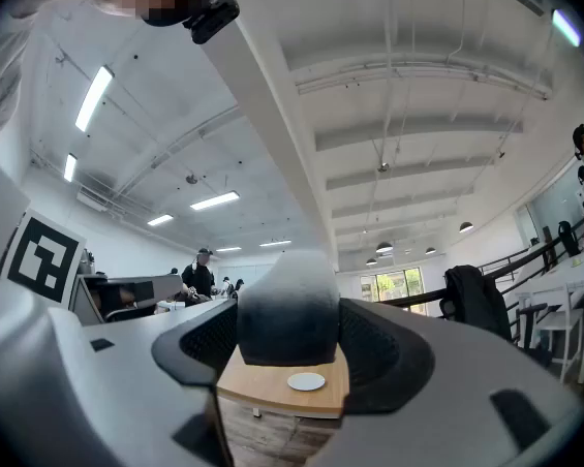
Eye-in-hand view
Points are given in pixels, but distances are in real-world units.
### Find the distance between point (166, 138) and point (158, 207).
About 3.460 metres.

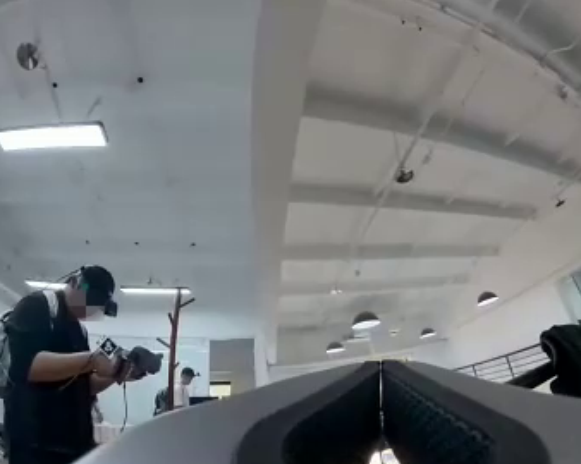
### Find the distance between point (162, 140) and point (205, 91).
About 0.861 metres.

